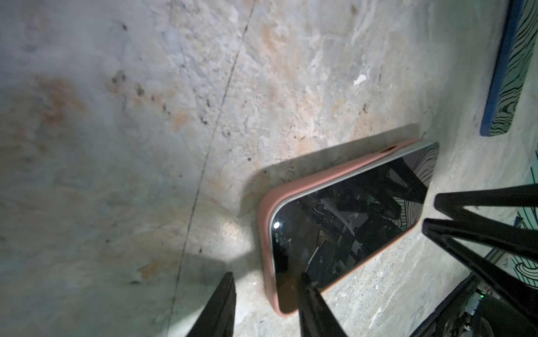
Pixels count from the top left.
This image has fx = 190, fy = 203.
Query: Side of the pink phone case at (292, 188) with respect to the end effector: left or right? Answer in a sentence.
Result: In this image, the pink phone case at (292, 188) sits on the gripper's right.
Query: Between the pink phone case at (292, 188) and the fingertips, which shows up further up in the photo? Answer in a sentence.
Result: In the photo, the pink phone case at (292, 188) appears further up.
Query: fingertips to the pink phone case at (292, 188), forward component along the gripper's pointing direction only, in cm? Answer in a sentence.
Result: Moving straight along its axis, the tool tip reaches the level of the pink phone case at (292, 188) after 1.6cm.
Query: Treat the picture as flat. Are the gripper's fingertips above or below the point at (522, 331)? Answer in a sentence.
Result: The gripper's fingertips appear above the point at (522, 331) in the picture.
